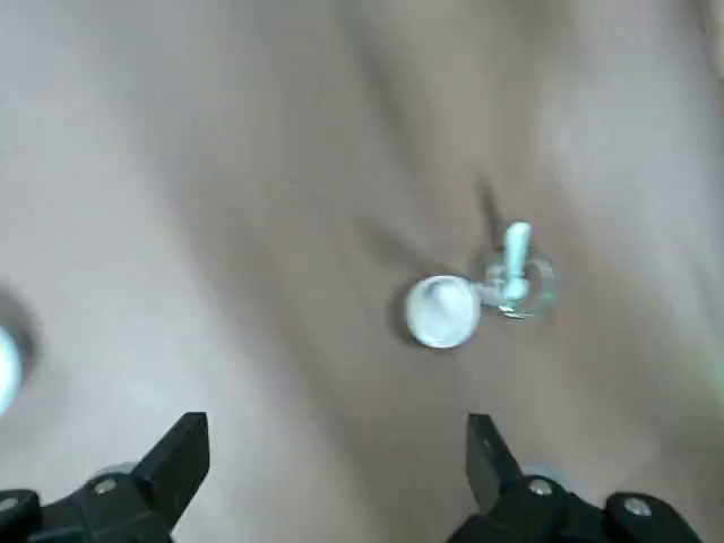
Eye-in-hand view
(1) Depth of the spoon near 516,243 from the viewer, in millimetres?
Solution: 435 mm.
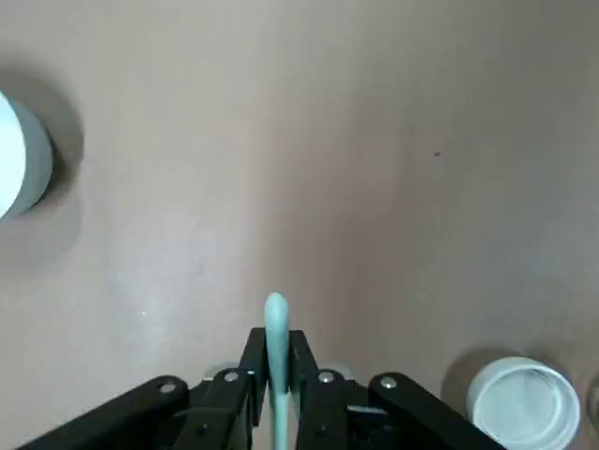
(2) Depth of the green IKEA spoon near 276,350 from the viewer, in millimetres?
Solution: 142 mm.
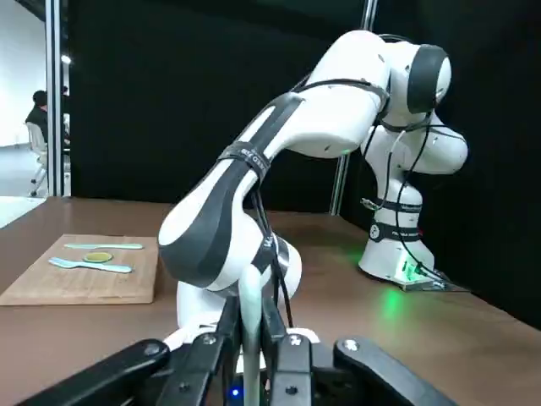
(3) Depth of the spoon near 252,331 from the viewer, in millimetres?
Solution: 146 mm.
